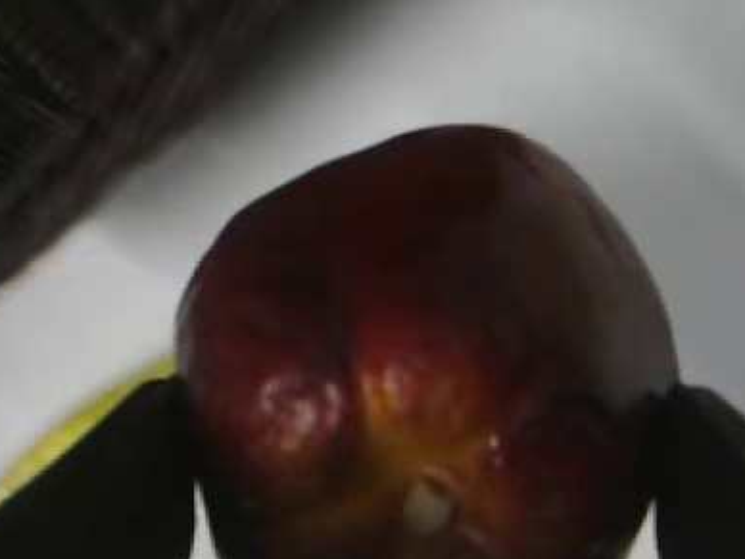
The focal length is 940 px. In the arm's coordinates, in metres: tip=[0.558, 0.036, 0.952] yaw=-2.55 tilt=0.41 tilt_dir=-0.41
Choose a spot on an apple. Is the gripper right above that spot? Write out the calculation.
Apple: at (425, 406)
Where the gripper would land: (426, 458)
Gap right in the image ≈ 0.004 m
Gap up in the image ≈ 0.012 m
Image right, in the arm's axes = (cos(yaw), sin(yaw)) = (cos(-2.55), sin(-2.55)) = (-0.830, -0.558)
Image up, in the arm's axes = (-sin(yaw), cos(yaw)) = (0.558, -0.830)
Move = gap right * image right + gap up * image up = 0.004 * (-0.830, -0.558) + 0.012 * (0.558, -0.830) = (0.003, -0.012) m
Goal = tip + move = (0.558, 0.036) + (0.003, -0.012) = (0.561, 0.024) m
Distance to move = sqrt(0.003^2 + (-0.012)^2) = 0.012 m
Lined up (within 0.02 m)? 0.012 < 0.02, so yes
